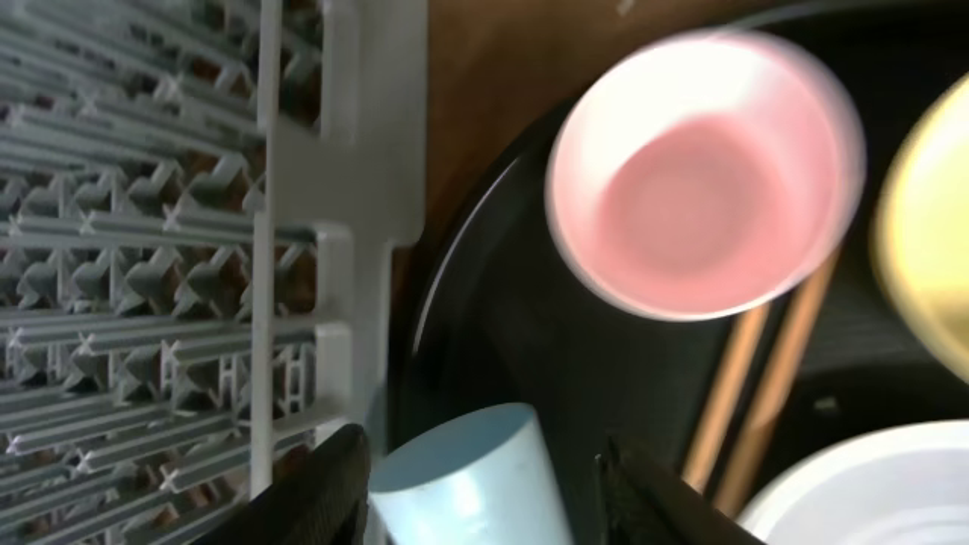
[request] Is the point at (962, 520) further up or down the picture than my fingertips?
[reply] down
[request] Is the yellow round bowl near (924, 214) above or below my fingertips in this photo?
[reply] above
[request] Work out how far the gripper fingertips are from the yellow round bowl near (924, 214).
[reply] 18.8 cm
